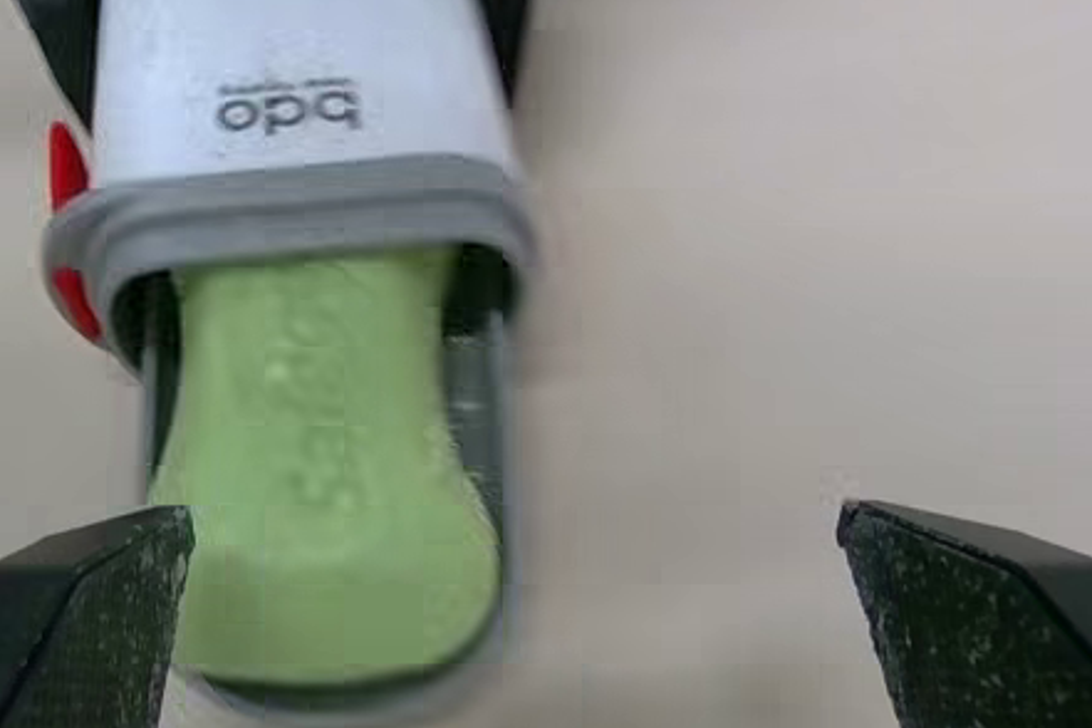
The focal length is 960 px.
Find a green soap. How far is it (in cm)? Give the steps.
Pixel: (350, 550)
Edges: (288, 261), (347, 683)
Apparent span = sqrt((347 - 288)**2 + (683 - 261)**2) = 426 px
Physical span ~ 5.5 cm
Distance from the camera = focal length * physical span / apparent span = 960 * 5.5 / 426 = 12.4 cm
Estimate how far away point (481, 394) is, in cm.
14.0
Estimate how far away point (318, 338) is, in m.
0.12
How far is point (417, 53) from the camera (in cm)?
13.7
